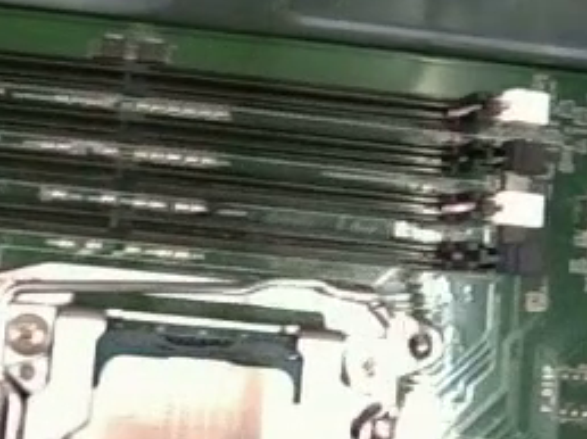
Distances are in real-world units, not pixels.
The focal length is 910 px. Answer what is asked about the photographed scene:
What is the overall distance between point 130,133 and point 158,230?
21 millimetres

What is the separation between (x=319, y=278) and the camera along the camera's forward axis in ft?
0.639

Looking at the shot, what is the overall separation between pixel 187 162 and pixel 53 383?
2.10 inches

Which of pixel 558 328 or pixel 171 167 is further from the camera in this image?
pixel 558 328

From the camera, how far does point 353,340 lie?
193 millimetres

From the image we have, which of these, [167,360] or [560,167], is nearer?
[167,360]

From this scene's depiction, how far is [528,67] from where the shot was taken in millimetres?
211

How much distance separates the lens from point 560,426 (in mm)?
208

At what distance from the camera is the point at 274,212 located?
0.194 metres

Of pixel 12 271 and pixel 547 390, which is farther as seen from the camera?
pixel 547 390

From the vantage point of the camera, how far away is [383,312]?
19.5 cm

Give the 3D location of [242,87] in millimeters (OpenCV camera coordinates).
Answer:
(-11, -28, 193)

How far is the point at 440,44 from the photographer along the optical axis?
7.91 inches

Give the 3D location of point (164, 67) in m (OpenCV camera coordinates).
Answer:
(-0.027, -0.033, 0.190)

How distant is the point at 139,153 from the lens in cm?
18.8

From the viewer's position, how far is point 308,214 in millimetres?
195

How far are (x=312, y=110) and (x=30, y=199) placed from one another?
0.206ft

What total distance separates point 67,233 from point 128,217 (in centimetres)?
1.3

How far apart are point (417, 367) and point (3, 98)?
0.343 ft

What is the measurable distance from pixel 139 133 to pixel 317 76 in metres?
0.040

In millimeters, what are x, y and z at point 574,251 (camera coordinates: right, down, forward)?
(60, 7, 211)
